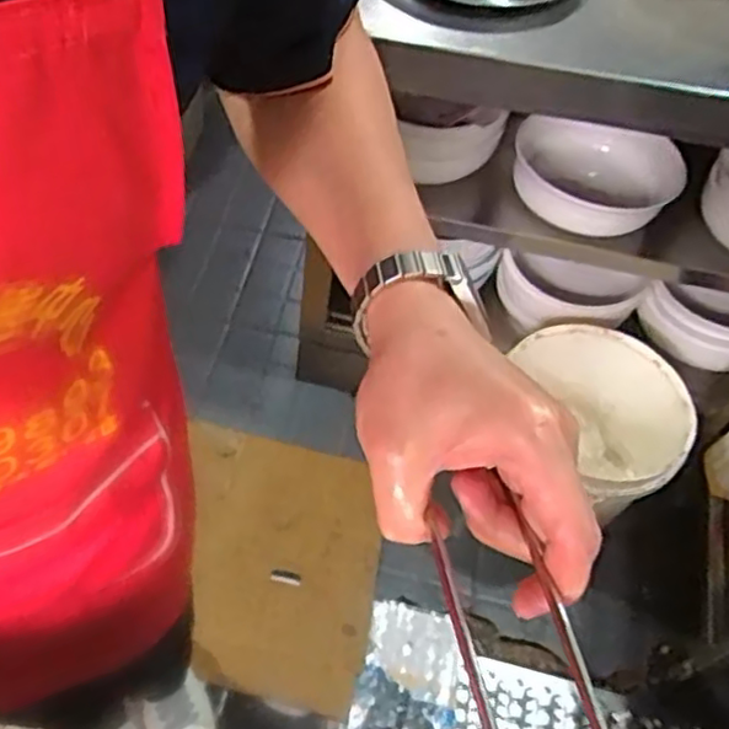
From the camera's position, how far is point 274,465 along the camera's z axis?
1.545m

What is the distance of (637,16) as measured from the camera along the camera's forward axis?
43.39 inches

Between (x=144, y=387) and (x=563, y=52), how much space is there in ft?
2.655

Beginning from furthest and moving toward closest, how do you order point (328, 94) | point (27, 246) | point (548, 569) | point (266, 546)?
point (266, 546)
point (328, 94)
point (548, 569)
point (27, 246)

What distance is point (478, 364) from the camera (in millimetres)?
311

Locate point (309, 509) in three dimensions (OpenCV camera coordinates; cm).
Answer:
(-11.2, 28.5, 147.8)

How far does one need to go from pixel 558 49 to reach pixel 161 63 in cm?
91.9

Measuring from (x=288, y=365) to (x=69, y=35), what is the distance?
1475mm

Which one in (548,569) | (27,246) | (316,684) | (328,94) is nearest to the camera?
(27,246)

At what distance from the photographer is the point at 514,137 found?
1.278 meters

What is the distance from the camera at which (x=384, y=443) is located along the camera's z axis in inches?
11.86

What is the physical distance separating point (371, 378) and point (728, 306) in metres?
1.243

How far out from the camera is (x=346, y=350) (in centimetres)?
152.3

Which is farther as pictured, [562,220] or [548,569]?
[562,220]

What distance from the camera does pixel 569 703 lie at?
1319 millimetres

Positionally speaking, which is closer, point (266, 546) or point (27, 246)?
point (27, 246)

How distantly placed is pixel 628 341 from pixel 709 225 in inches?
8.61

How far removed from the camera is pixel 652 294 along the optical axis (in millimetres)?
1457

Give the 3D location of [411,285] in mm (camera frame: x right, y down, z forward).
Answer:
(19, -34, 339)

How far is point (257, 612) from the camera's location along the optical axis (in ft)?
4.417

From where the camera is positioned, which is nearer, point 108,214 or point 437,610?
point 108,214

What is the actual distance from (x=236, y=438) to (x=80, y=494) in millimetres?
1137

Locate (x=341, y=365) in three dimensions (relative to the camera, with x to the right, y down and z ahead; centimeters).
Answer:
(-5.3, 0.4, 155.2)
